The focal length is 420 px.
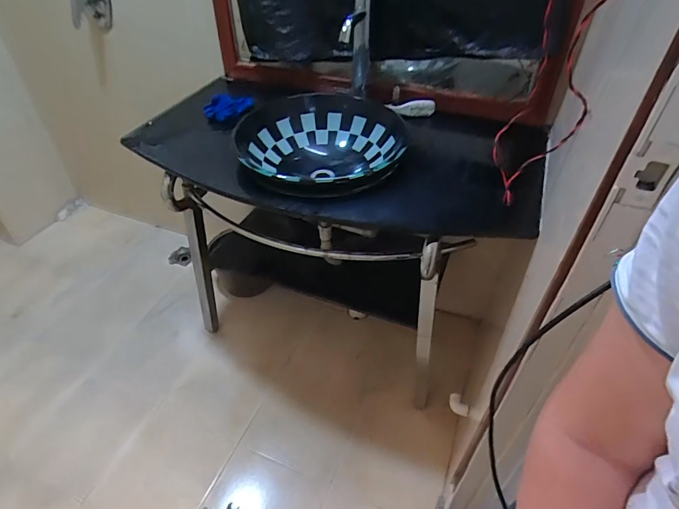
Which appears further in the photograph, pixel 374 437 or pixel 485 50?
pixel 374 437

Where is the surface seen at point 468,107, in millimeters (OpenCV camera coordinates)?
(328, -373, 1069)

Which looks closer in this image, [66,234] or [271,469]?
[271,469]

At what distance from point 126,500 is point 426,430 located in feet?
2.89

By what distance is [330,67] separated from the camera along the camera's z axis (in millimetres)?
1098

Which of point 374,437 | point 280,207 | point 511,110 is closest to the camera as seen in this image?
point 280,207

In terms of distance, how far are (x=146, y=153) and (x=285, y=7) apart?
1.548 ft

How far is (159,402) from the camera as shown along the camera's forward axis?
1333 mm

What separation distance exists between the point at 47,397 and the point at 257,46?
4.161 feet

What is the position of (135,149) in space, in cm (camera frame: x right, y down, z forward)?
(-47.3, -24.4, 98.0)

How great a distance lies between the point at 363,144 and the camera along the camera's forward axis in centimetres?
105.5

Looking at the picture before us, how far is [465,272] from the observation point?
1.31 m

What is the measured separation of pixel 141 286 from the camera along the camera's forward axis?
1.72 meters

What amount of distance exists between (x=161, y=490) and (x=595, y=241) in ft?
4.11

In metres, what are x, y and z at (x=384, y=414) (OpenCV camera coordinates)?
(0.146, 0.523, 1.379)

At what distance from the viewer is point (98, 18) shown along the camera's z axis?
126.3cm

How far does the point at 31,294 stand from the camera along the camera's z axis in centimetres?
161.2

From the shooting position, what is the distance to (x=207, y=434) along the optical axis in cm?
131.9

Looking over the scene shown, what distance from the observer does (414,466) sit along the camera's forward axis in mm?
1264

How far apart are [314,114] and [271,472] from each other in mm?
1009

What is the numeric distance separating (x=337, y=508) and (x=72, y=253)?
4.668 feet

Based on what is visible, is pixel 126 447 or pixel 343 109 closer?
pixel 343 109

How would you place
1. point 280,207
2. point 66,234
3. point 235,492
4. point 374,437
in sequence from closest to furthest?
point 280,207 < point 235,492 < point 374,437 < point 66,234
